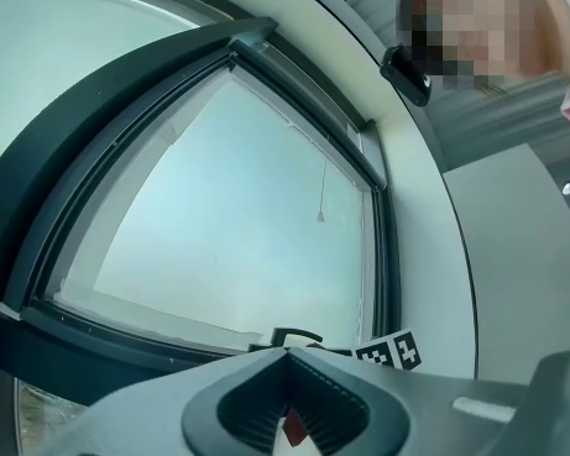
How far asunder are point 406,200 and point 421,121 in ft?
2.82

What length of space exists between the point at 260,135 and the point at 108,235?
464 millimetres

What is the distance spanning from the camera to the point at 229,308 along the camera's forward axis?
32.0 centimetres

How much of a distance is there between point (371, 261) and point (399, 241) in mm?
164

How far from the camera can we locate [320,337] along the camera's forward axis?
0.37 meters

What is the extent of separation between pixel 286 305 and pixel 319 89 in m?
1.34

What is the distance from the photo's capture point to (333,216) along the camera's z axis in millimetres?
646

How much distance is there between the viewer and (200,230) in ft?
1.11

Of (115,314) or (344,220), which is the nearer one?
(115,314)

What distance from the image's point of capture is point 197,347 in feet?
0.78

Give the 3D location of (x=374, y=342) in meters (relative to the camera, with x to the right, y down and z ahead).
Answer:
(0.126, 0.156, 0.215)

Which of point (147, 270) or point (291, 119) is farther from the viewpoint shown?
point (291, 119)

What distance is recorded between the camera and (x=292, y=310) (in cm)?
40.9

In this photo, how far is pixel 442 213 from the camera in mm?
621

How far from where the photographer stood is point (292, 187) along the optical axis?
0.55 metres

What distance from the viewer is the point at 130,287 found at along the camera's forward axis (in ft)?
0.76

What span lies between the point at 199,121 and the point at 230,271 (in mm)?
368

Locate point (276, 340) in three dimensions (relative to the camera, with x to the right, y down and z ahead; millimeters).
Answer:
(-16, 218, 323)

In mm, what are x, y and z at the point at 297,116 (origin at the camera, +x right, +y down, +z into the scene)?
(44, -399, 638)

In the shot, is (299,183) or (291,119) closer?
(299,183)

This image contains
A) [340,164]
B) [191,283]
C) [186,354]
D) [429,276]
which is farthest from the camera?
[340,164]

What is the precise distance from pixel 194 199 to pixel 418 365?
473 millimetres

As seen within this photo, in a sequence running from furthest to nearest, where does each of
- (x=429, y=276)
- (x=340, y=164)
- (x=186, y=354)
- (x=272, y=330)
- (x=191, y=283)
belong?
(x=340, y=164)
(x=429, y=276)
(x=272, y=330)
(x=191, y=283)
(x=186, y=354)
